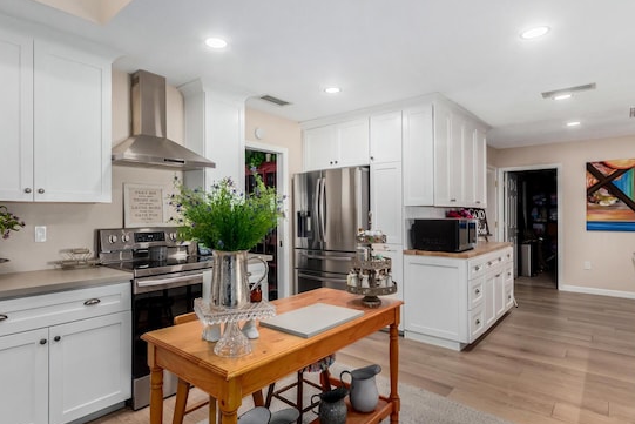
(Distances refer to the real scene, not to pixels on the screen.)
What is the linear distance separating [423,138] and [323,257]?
5.54 feet

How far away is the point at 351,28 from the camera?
2.34 metres

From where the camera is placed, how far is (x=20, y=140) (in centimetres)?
219

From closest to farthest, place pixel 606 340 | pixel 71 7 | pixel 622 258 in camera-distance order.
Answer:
pixel 71 7 < pixel 606 340 < pixel 622 258

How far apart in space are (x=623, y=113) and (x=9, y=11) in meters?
5.92

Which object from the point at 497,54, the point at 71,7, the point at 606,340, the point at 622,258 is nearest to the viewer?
the point at 71,7

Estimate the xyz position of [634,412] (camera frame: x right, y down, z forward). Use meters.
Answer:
(2.07, 1.31, 2.45)

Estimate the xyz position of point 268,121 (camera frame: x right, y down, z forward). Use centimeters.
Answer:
(-58, -106, 427)

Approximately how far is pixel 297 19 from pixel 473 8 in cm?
103

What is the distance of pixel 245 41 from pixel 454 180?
109 inches

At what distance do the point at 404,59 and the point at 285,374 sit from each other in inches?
95.2

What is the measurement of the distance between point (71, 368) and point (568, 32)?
3764 millimetres

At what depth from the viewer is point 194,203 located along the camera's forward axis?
1380 mm

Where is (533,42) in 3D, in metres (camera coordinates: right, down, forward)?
(1.50, -1.17, 2.58)

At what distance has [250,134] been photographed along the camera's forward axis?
4020 mm

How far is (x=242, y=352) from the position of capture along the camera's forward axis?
136 centimetres

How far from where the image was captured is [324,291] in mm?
2432

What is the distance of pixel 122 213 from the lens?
2.96 m

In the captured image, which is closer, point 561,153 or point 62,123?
point 62,123

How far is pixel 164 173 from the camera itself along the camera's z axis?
325cm

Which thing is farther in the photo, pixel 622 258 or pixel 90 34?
pixel 622 258

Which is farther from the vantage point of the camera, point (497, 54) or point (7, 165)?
point (497, 54)

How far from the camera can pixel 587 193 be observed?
5.88 metres
